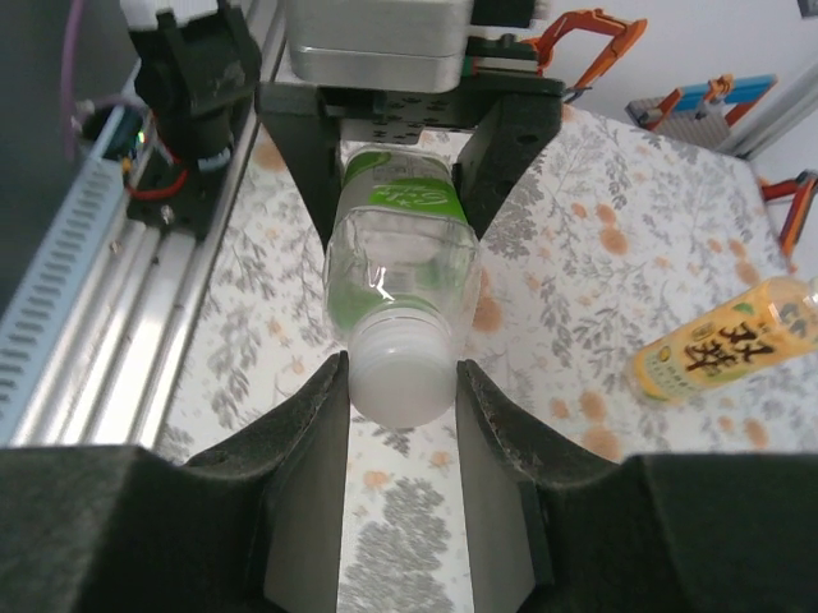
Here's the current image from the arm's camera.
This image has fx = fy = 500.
If a box is put right beside the tall amber-yellow bottle @ (764, 326) on its right-hand side in the picture, is it horizontally closer to the white cap @ (401, 356) than the tall amber-yellow bottle @ (764, 326) is?
No.
Suppose the white cap @ (401, 356) gets packed so it sits right over the tall amber-yellow bottle @ (764, 326). In the photo, does the white cap @ (401, 356) move right or left?
Right.
If the camera may only move in a straight line, which of the white cap @ (401, 356) or the tall amber-yellow bottle @ (764, 326) is the longer trip to bump?
The tall amber-yellow bottle.
